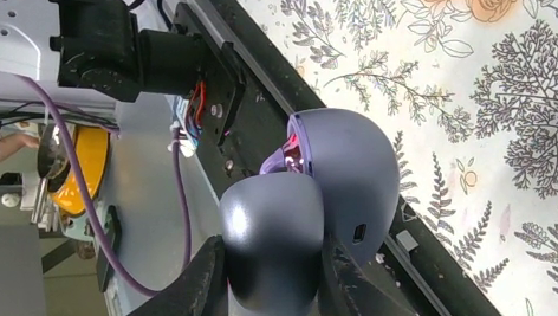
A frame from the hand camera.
- Tell me if the point at (80, 279) is beyond 6 meters from the camera. (Y/N)
- N
- What's the distance from my viewpoint to the point at (238, 172)?
- 0.466 meters
- Tell me the distance from the viewpoint to the point at (164, 135).
- 0.651 meters
- What distance is the point at (542, 150) from the camera at?
- 0.225 meters
- Tell me how far into the scene the point at (414, 102) sits, measured from the camera.
- 0.291 meters
- Distance of the point at (389, 211) from the lens?
- 0.139 meters
- does the camera sit more than 0.36 meters from the point at (157, 146)
(Y/N)
- Y
